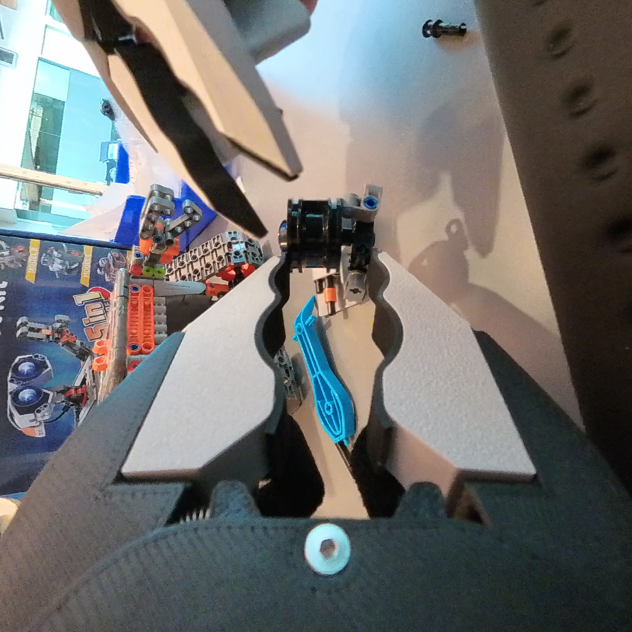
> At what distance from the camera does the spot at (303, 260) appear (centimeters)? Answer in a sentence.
Seen from the camera, the spot at (303, 260) lies at a depth of 13.9 cm.
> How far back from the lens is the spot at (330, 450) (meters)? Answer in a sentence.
Seen from the camera, the spot at (330, 450) lies at a depth of 0.233 m.
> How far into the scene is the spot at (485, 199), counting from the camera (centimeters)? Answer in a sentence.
The camera is separated from the spot at (485, 199) by 14.8 cm.
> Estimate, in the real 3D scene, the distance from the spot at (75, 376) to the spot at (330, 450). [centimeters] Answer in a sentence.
A straight line from the spot at (75, 376) to the spot at (330, 450) would be 31.0 cm long.
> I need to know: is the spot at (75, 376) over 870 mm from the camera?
no
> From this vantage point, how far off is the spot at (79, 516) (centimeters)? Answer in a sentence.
Looking through the camera, the spot at (79, 516) is about 6.0 cm away.
